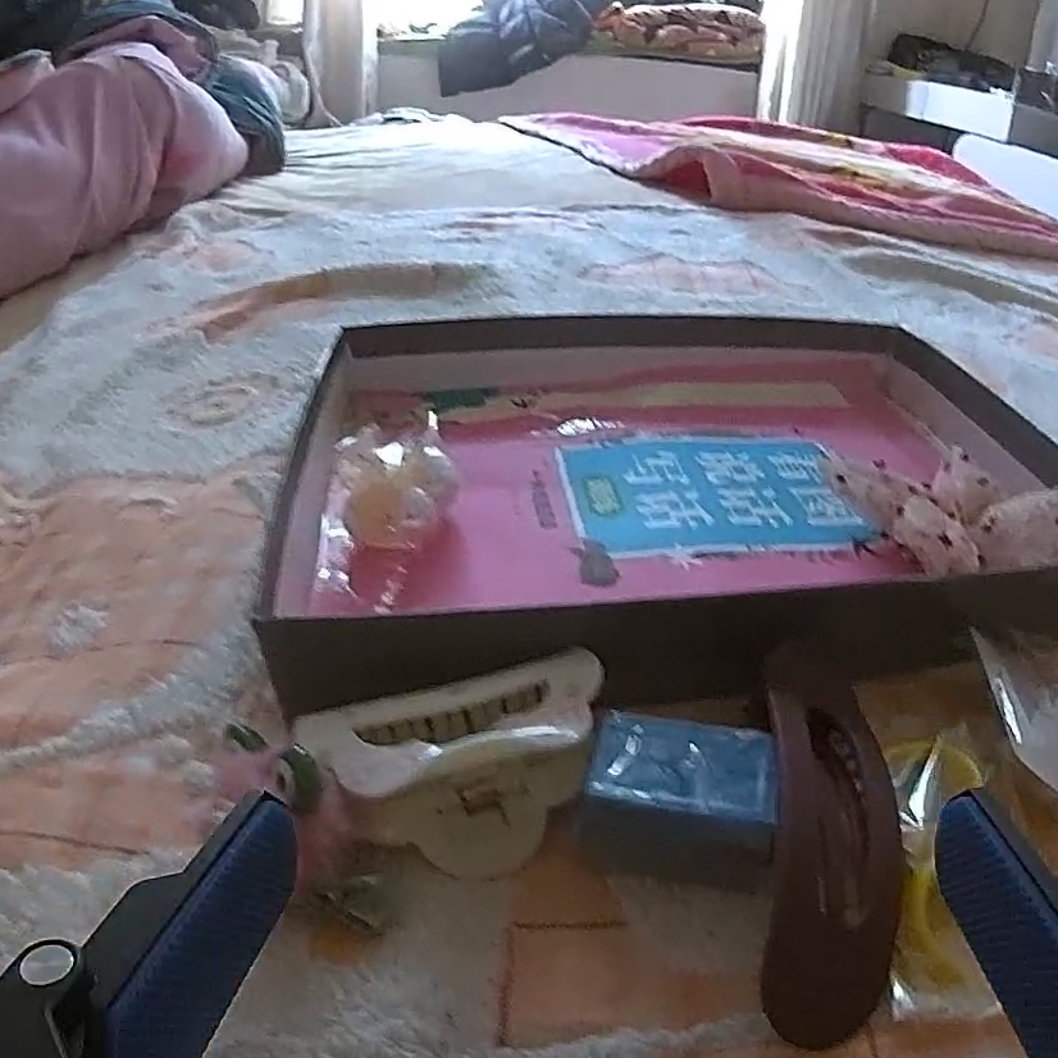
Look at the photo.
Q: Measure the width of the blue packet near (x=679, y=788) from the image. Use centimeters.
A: Approximately 4.1 centimeters.
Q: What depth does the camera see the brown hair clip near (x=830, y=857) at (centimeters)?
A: Approximately 15.5 centimeters.
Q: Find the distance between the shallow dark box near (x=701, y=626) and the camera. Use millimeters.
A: Approximately 206 millimeters.
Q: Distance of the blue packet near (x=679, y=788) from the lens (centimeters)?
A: Approximately 16.5 centimeters.
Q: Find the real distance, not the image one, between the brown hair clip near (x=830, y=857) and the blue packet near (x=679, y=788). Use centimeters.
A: Approximately 3.6 centimeters.
